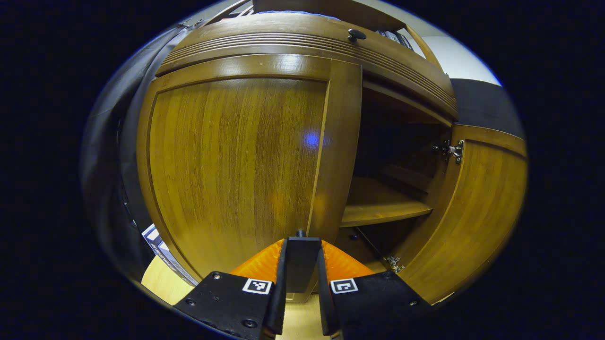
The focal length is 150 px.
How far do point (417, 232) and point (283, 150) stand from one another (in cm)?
37.3

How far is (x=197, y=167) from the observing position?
129 mm

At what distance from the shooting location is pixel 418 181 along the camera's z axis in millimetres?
286

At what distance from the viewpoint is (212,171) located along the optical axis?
0.434 feet

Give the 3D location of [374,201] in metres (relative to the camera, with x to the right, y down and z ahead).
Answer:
(0.148, 0.070, 0.281)

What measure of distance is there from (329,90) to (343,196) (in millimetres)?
119

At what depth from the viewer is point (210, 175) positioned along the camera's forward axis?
0.439ft

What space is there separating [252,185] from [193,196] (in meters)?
0.079

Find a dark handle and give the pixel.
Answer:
(300, 261)

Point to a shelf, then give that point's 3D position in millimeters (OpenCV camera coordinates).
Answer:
(378, 209), at (138, 79, 242)

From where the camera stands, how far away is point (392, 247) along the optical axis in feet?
1.126

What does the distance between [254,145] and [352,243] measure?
0.540 m

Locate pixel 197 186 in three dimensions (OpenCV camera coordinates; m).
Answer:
(-0.114, 0.019, 0.136)

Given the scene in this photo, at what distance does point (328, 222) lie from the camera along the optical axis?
16.0cm

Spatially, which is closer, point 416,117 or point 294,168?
point 294,168

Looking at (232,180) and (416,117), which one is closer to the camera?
(232,180)

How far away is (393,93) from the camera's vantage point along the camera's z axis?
0.151 metres

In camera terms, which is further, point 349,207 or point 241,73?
point 349,207

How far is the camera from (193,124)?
11.5 centimetres
